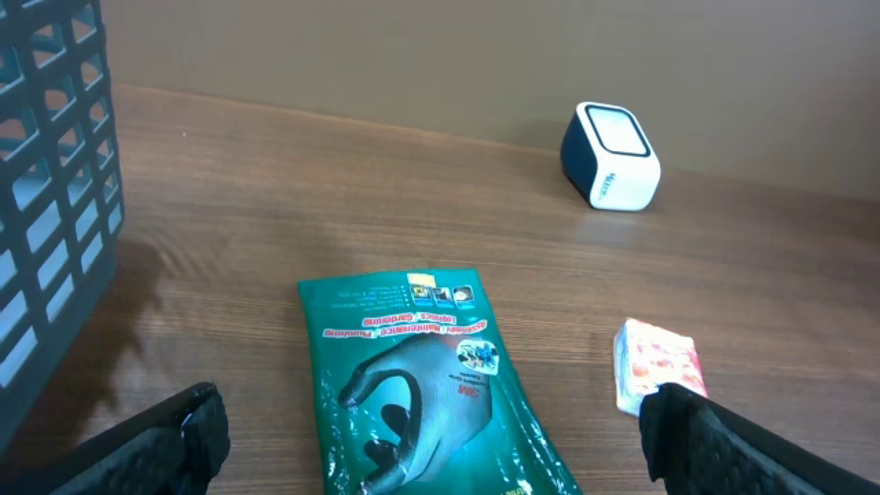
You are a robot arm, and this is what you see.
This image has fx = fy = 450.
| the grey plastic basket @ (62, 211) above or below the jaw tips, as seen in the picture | above |
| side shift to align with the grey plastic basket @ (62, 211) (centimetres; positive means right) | -18.3 |
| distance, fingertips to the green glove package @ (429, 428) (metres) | 0.163 |
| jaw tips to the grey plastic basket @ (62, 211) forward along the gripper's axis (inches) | 5.0 |
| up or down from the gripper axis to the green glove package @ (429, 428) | down |
